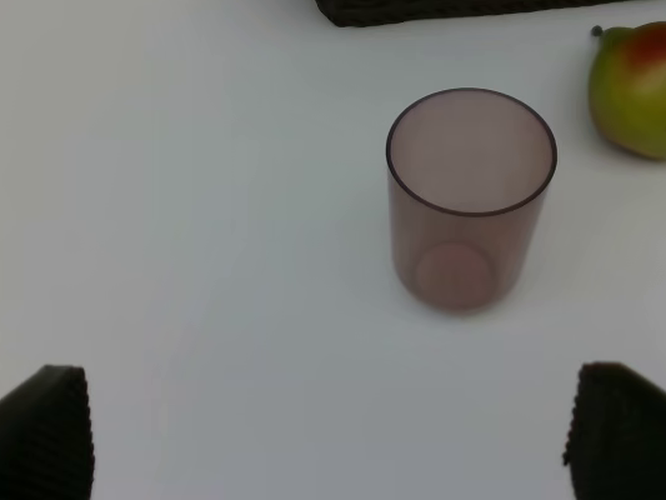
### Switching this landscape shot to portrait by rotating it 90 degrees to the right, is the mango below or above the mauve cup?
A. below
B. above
A.

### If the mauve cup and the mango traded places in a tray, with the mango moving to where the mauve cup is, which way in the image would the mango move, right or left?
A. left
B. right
A.

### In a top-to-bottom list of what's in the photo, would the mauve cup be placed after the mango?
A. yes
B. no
A.

